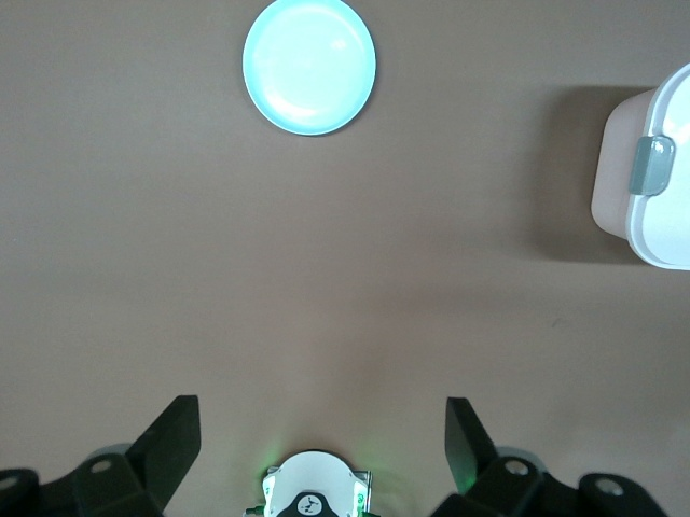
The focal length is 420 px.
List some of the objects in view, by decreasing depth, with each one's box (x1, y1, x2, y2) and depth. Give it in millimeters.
1. light blue plate: [243, 0, 376, 136], 588 mm
2. white plastic container: [592, 65, 690, 270], 473 mm

